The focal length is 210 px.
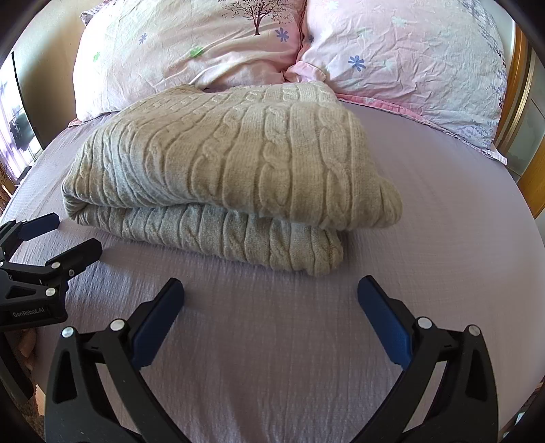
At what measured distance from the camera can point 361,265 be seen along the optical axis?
0.370ft

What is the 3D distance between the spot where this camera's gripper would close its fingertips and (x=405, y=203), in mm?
118

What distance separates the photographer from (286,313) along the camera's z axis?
0.322ft

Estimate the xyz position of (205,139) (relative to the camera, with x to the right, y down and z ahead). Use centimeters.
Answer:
(-2.9, -3.7, 8.4)

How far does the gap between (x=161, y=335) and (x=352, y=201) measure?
9.7 centimetres

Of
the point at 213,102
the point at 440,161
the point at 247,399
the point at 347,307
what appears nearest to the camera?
the point at 247,399

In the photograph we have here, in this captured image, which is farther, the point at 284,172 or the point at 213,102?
the point at 213,102

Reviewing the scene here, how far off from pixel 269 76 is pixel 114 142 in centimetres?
25.0

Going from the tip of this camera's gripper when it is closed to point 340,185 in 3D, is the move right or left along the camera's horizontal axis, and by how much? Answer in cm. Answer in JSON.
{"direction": "right", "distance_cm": 2.4}

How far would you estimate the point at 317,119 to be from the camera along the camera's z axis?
3.47 inches

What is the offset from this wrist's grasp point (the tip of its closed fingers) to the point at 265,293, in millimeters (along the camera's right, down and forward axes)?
(-4, 0, -25)

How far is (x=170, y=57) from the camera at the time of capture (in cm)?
21.3

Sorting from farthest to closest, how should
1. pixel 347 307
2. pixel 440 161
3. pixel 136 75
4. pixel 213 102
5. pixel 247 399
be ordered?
pixel 136 75
pixel 440 161
pixel 213 102
pixel 347 307
pixel 247 399

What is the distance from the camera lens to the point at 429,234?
0.122 m

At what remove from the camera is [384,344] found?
70 millimetres

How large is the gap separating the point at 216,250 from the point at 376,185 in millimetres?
81

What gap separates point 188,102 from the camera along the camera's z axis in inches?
5.04

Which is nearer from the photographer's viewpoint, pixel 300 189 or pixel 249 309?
pixel 300 189

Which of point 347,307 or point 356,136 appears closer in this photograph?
point 356,136

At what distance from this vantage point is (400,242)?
121mm

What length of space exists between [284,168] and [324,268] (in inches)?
1.99

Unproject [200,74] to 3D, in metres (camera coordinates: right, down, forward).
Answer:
(-0.106, -0.223, 0.240)

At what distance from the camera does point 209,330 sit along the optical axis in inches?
3.61

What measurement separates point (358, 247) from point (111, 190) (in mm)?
152

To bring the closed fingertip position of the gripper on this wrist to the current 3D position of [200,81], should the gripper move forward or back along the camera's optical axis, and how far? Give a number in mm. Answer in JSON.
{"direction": "forward", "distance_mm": 119}

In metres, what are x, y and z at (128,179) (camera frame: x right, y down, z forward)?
(-0.074, -0.023, 0.088)

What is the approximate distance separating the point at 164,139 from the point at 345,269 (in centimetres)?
11.6
